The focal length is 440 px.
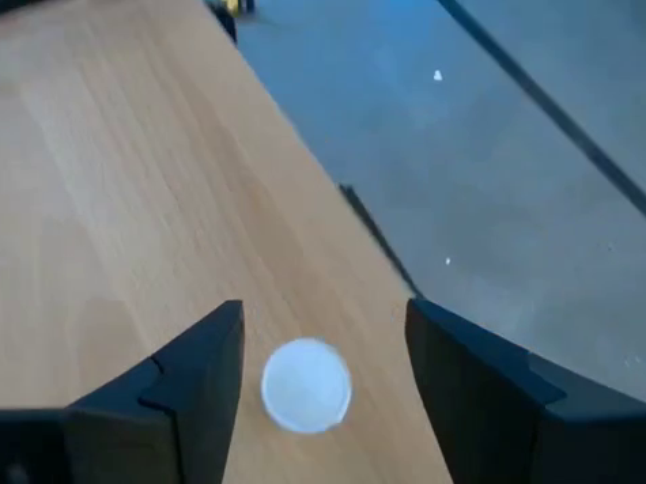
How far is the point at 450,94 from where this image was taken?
1.609m

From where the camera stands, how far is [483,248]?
4.538 feet

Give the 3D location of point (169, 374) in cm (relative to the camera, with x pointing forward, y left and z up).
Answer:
(6.6, 2.4, -2.0)

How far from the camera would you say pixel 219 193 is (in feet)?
0.709

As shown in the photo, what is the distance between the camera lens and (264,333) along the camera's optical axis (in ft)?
0.637

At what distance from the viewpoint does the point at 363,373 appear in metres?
0.194

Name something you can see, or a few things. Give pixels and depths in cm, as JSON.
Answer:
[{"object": "white cap", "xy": [306, 385], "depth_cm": 12.8}]

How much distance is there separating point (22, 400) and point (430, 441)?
6.61 inches

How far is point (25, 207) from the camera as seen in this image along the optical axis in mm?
199

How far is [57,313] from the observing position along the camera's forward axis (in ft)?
0.601

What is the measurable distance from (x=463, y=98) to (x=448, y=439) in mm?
1686

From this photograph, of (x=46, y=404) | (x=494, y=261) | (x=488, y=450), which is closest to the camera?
(x=488, y=450)

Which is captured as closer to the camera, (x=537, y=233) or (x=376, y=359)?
(x=376, y=359)

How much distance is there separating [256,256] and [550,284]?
1362 mm

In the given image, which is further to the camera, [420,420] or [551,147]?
[551,147]

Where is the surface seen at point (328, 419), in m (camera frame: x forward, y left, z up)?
(0.126, -0.001, -0.051)

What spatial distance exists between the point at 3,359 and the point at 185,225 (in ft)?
0.312

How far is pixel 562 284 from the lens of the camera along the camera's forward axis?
1.372m
